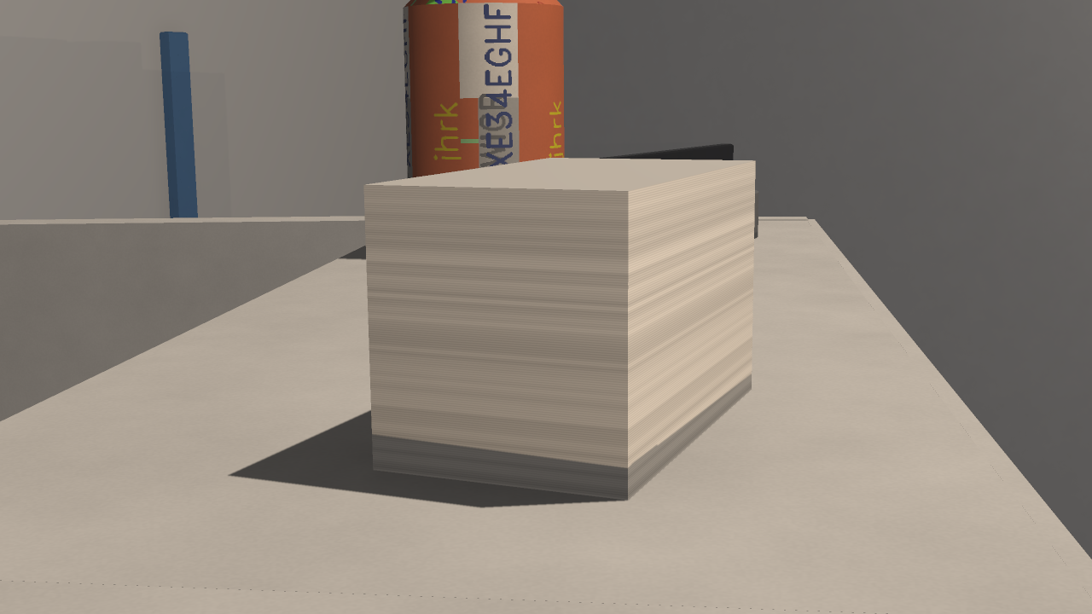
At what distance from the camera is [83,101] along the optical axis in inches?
107.41

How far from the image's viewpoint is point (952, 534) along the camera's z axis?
19.0 cm

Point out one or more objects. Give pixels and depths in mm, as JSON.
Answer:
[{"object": "block", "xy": [557, 318], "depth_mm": 206}]

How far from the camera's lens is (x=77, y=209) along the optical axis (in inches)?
107.80

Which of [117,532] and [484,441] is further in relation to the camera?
[484,441]

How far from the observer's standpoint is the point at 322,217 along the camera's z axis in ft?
2.145

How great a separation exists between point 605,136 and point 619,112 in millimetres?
83

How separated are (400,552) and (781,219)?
46.2 centimetres

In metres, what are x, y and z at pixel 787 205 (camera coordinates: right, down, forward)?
(0.644, -0.270, 3.488)

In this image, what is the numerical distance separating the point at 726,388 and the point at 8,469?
0.440ft

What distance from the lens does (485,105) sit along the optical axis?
1.557ft

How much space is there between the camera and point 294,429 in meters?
0.251

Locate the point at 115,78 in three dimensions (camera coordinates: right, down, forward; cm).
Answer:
(-92.1, -49.0, 279.2)

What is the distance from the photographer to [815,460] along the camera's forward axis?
0.747 feet

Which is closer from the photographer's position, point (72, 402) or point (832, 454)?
point (832, 454)

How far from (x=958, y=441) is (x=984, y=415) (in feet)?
10.579

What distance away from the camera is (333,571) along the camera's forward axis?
17.8 centimetres

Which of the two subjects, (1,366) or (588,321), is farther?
(1,366)
